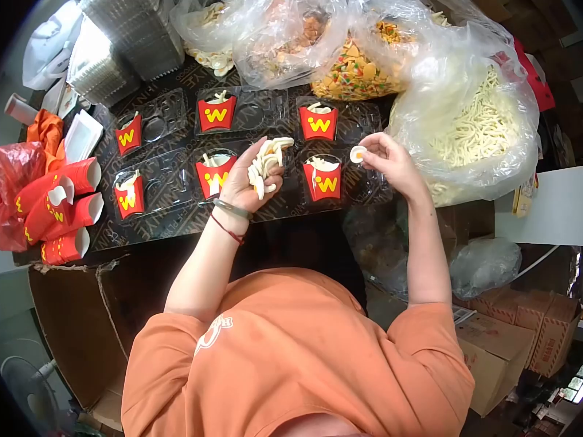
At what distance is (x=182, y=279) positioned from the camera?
31.4 centimetres

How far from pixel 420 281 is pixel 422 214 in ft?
0.393

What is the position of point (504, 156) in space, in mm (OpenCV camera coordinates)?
(468, -145, 310)

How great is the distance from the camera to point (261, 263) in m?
0.665

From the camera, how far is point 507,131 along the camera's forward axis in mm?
333

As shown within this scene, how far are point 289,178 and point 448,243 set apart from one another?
73.7 cm

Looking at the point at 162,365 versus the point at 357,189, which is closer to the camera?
the point at 162,365

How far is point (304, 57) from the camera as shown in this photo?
344 mm

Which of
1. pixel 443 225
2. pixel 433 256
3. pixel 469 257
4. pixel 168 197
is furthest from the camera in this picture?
pixel 469 257

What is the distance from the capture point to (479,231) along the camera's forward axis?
1000mm

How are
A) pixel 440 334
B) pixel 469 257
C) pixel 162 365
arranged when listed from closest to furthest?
1. pixel 162 365
2. pixel 440 334
3. pixel 469 257

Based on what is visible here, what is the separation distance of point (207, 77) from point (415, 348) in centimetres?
65.4

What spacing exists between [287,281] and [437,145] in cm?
44.6

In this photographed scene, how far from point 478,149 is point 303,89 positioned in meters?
0.446

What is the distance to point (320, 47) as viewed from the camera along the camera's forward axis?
0.323 m

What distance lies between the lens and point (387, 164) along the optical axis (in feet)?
1.080

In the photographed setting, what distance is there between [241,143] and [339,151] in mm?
206

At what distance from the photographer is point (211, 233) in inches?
12.56

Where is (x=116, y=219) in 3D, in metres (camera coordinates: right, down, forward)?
(-0.380, -0.001, 0.375)

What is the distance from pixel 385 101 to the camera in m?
0.470

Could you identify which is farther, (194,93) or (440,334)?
(194,93)

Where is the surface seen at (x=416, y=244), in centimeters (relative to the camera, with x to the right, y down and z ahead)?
(20.5, 4.2, 32.6)

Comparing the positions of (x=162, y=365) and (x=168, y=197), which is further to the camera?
(x=168, y=197)
